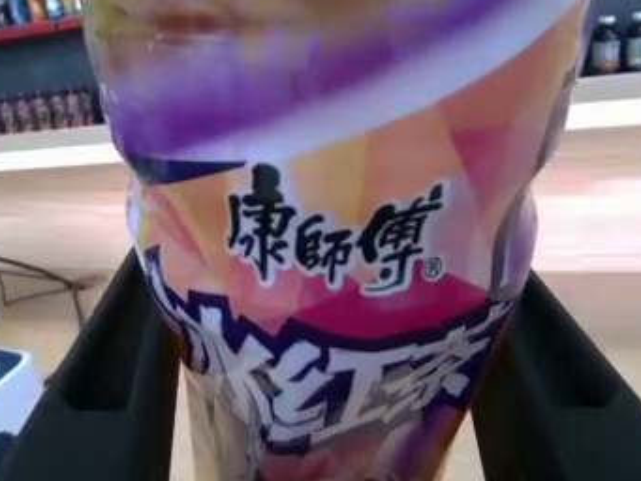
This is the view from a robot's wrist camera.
estimated depth of point [623, 31]: 175.8 centimeters
point [32, 220] observed depth: 69.6 centimeters
point [0, 4] distance from viewpoint: 223.7 centimeters
point [51, 57] range from camera: 227.6 centimeters
depth of point [2, 352]: 43.9 centimeters
distance camera to point [61, 248]: 70.1 centimeters
depth reading for point [62, 329]: 62.1 centimeters
